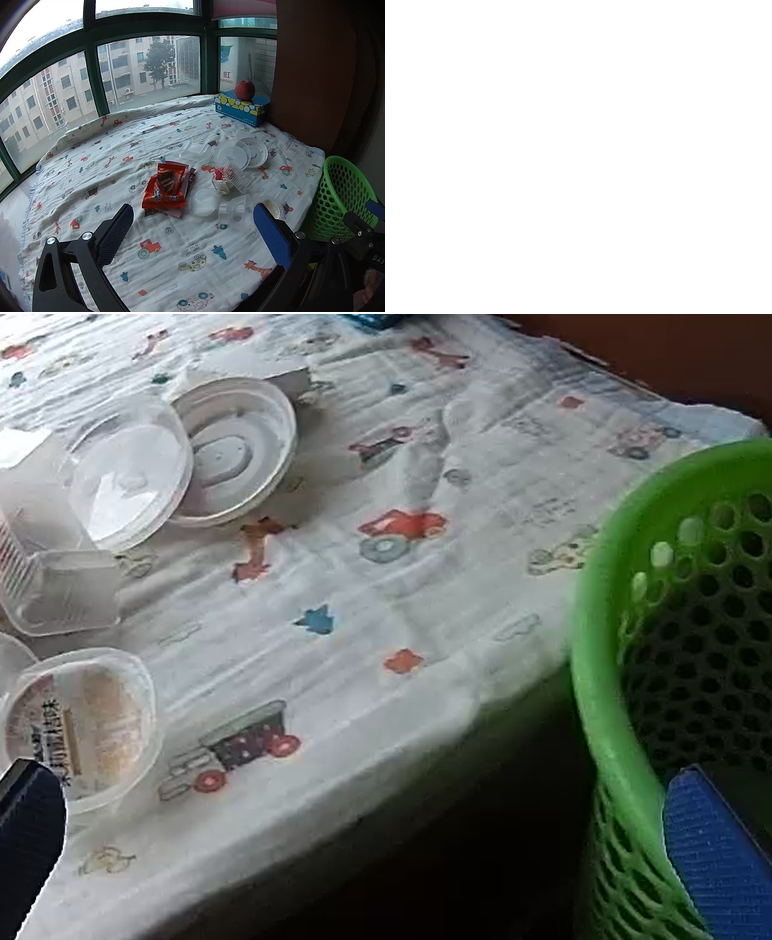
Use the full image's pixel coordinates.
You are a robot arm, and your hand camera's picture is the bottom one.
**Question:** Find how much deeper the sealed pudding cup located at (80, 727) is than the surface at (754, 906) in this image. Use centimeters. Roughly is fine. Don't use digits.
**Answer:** seventeen centimetres

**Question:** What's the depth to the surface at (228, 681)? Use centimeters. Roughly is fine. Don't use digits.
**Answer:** thirty centimetres

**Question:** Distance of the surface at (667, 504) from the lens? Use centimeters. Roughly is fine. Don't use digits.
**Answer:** twenty-eight centimetres

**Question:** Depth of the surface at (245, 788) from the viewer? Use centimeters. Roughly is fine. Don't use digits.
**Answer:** twenty-six centimetres

